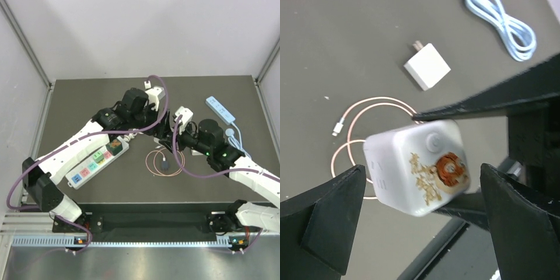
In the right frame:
Input: how far from the tiger-print plug cube at (418, 169) are the gripper tips right now
Output: 0.8 cm.
